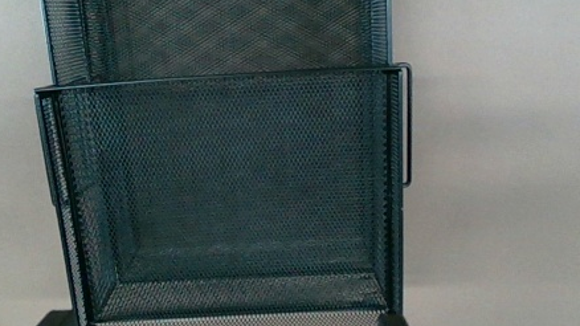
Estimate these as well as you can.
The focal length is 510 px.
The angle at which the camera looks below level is 74 degrees.
